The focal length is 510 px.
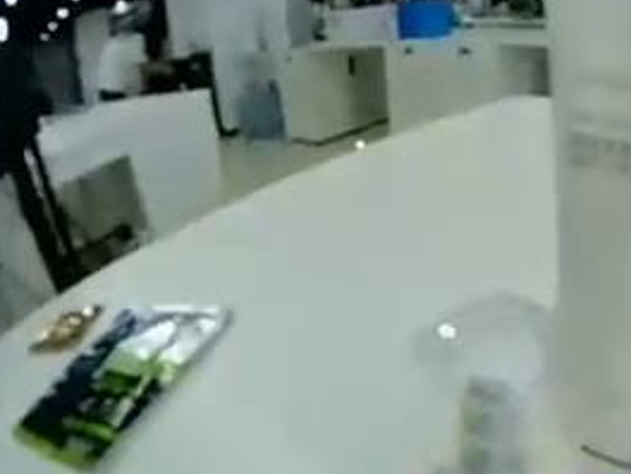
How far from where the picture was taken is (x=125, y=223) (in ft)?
6.931

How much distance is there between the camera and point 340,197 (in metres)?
0.523

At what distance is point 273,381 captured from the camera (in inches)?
10.93

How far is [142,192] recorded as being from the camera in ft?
6.154

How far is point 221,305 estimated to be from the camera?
14.73 inches

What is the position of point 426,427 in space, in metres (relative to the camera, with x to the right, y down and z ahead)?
(0.049, 0.089, 0.218)

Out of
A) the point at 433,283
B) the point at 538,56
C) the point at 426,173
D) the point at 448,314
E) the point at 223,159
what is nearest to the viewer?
the point at 448,314

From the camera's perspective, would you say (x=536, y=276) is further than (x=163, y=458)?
Yes

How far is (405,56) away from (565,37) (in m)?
2.783

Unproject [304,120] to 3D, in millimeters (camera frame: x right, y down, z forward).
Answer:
(-113, -861, 3713)

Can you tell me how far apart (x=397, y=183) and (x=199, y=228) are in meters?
0.221

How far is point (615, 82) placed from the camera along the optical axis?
0.334 ft

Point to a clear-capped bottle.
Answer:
[488, 429]

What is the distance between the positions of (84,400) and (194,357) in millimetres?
85

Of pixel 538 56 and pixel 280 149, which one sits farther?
pixel 280 149

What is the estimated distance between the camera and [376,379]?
0.258 m

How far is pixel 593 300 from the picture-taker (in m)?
0.124

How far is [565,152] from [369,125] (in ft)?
12.732
